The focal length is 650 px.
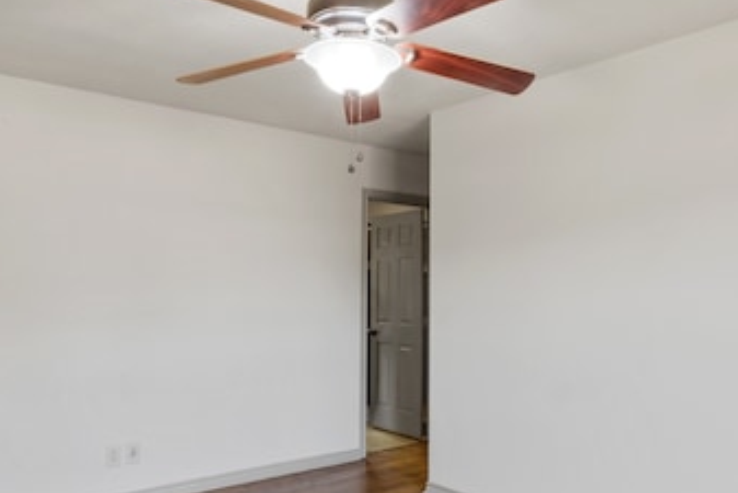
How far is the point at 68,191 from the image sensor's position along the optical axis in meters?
3.76

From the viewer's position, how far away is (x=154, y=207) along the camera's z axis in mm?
4060

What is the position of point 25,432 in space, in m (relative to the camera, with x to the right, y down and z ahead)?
(-1.85, 1.01, 3.52)

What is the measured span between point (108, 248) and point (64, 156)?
551 mm

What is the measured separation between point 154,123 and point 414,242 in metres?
2.39

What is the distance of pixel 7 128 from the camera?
3590 millimetres

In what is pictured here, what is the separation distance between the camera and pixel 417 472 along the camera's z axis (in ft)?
14.9

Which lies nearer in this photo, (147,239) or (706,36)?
(706,36)

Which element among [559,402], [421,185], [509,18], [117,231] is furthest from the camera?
[421,185]

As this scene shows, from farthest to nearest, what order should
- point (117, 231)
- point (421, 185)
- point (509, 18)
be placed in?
1. point (421, 185)
2. point (117, 231)
3. point (509, 18)

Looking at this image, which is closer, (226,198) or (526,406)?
(526,406)

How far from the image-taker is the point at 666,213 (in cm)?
293

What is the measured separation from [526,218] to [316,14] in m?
1.99

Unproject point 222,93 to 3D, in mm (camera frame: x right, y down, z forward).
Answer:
(-827, -859, 3836)

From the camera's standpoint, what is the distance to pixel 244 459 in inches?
169

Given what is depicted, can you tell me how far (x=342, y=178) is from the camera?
4.93 meters

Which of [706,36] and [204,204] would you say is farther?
[204,204]

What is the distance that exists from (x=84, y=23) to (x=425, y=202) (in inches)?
122

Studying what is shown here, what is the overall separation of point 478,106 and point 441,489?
235 cm

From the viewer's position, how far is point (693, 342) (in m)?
2.78

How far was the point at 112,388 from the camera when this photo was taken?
3.83 metres

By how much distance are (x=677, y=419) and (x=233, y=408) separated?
2735mm

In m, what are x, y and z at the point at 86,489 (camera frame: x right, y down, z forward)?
(-1.61, 1.40, 3.70)
